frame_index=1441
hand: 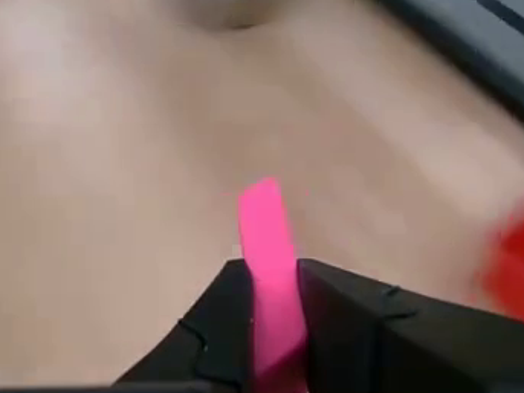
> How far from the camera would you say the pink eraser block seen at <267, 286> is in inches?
3.9
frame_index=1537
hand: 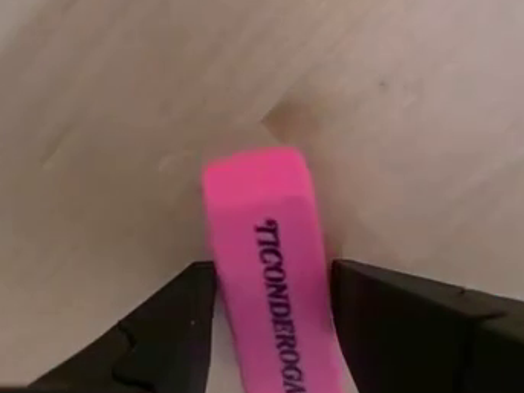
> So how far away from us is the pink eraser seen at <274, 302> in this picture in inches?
3.9
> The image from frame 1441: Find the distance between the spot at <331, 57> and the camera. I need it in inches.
17.7
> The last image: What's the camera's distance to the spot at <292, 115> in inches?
3.9
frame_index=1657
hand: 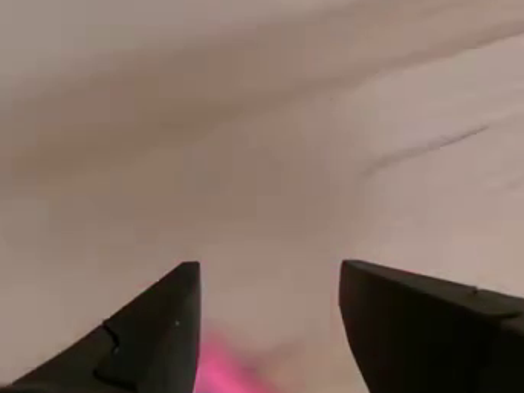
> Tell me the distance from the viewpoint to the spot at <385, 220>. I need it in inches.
6.4
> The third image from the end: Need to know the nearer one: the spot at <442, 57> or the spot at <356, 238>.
spot at <356, 238>
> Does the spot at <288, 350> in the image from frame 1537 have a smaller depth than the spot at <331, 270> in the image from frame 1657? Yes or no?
Yes.
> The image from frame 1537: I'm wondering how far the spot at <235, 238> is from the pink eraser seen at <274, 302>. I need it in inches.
0.6
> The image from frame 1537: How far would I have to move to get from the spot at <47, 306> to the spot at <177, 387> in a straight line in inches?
1.9
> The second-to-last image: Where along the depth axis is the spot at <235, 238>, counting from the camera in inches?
3.7
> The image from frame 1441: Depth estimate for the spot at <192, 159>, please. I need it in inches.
15.1
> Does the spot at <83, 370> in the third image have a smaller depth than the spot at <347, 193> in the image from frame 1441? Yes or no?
Yes.
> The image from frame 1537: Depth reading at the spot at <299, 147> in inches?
4.0
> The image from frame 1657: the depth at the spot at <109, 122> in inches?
5.6
